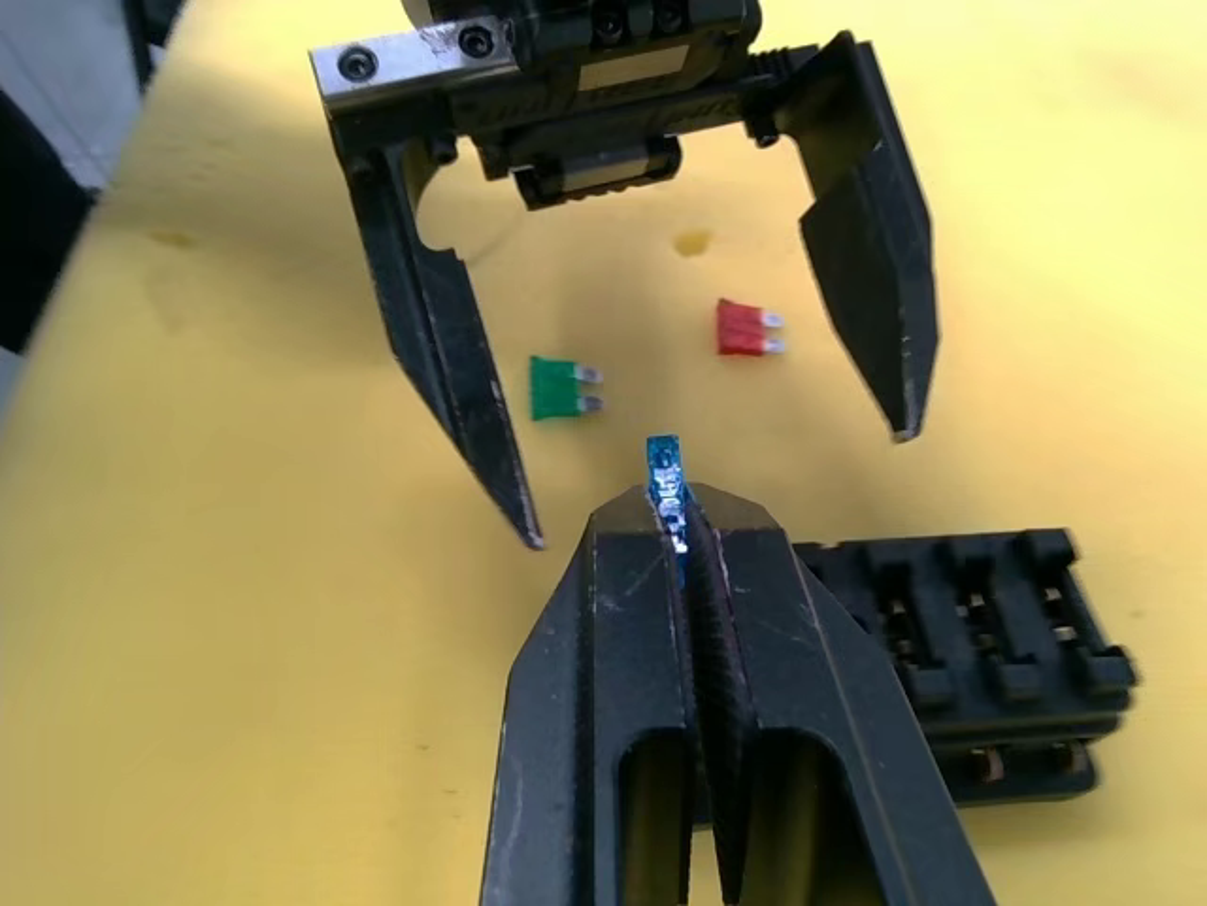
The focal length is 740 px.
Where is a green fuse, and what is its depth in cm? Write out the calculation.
Position in the image: (555, 378)
Edge pixels: (565, 361), (565, 416)
Span in pixels = 416 − 361 = 55 px
Real span ≈ 1.5 cm
Depth = focal length × real span / span in pixels = 740 × 1.5 / 55 = 20.2 cm
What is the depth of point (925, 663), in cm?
12.9
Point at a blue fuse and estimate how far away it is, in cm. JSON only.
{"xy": [668, 489], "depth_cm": 10.1}
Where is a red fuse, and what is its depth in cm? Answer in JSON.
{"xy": [744, 325], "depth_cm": 20.8}
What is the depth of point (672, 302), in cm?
21.9
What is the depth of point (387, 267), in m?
0.128
